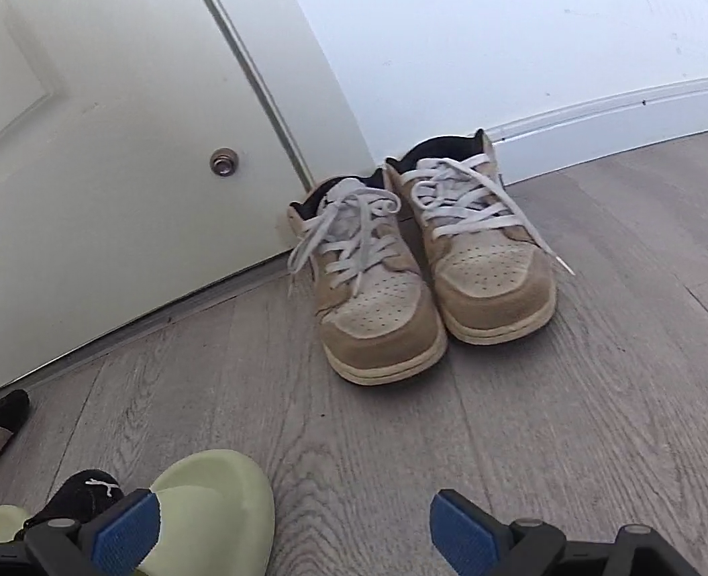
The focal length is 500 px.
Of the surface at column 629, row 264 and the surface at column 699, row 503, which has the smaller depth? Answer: The surface at column 699, row 503.
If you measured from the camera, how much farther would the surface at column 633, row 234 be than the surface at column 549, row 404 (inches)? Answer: 4.1 in.
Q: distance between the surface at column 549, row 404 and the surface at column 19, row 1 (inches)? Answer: 23.5 in.
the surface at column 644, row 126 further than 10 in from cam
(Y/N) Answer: Y.
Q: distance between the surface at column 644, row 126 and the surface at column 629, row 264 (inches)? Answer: 10.1 in.
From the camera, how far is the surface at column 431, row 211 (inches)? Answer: 14.8 in.
